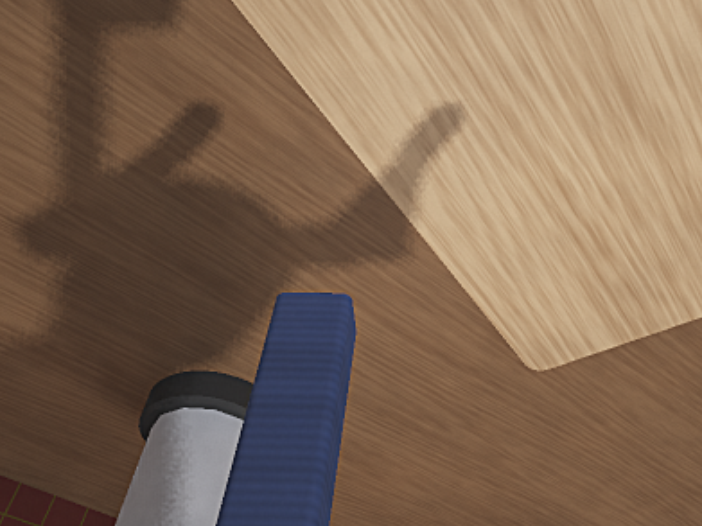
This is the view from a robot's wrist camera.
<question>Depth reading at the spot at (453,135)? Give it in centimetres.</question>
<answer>31.2 cm.</answer>
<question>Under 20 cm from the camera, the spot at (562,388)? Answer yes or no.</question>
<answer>No.</answer>
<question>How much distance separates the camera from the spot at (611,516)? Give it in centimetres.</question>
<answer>54.2 cm.</answer>
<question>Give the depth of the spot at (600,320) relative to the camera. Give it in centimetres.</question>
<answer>38.5 cm.</answer>
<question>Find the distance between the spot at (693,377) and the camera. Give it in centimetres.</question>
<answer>41.5 cm.</answer>
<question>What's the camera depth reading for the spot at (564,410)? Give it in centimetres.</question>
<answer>45.1 cm.</answer>
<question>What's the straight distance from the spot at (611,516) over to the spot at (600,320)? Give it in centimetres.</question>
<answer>24.2 cm.</answer>
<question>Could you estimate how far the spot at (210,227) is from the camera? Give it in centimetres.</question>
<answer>37.1 cm.</answer>
